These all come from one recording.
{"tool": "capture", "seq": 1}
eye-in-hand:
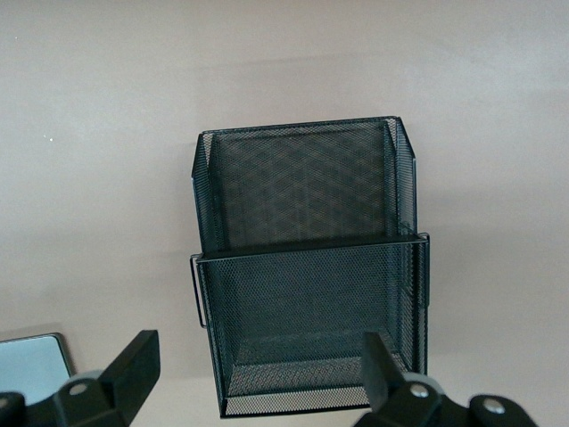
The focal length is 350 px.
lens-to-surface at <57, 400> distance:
10 cm
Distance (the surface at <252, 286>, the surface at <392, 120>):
31 cm
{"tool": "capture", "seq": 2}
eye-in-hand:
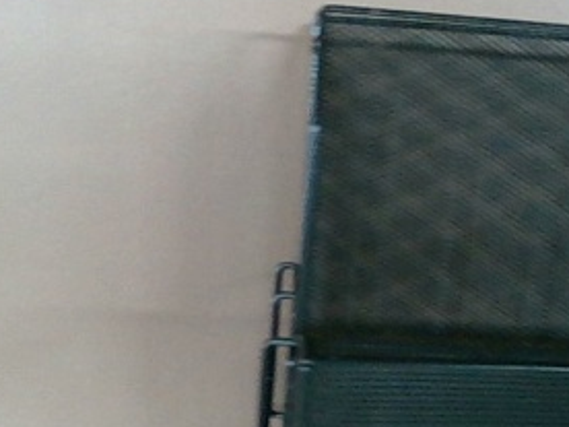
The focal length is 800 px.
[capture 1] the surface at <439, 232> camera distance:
51 cm
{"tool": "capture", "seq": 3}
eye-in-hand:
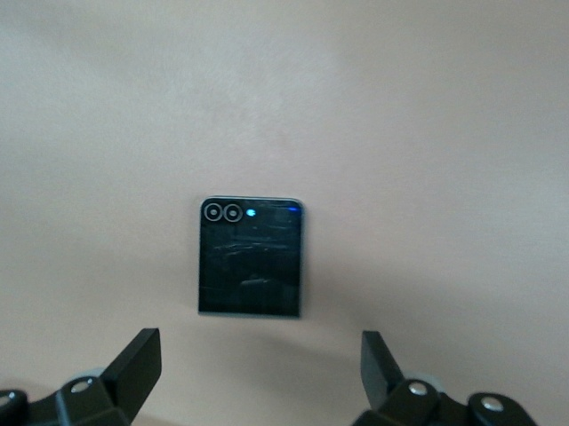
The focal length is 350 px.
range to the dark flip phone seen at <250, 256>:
25 cm
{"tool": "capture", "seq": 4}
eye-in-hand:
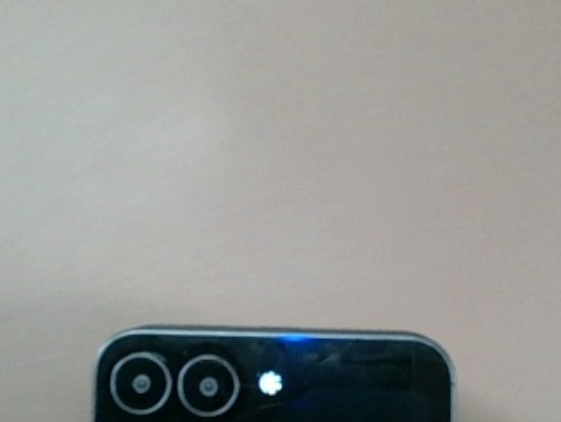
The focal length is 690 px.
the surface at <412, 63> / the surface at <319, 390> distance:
13 cm
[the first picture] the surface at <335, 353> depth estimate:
54 cm
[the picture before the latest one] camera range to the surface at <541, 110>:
24 cm
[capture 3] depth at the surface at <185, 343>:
26 cm
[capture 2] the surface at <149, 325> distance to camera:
45 cm
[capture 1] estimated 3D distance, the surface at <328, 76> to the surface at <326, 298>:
32 cm
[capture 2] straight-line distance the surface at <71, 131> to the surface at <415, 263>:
20 cm
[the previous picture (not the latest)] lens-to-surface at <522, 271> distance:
24 cm
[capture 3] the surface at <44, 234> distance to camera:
26 cm
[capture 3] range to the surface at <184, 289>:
25 cm
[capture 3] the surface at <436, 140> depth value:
24 cm
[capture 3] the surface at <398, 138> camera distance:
24 cm
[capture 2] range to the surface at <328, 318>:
45 cm
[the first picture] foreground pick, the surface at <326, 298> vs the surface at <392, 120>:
The surface at <392, 120>
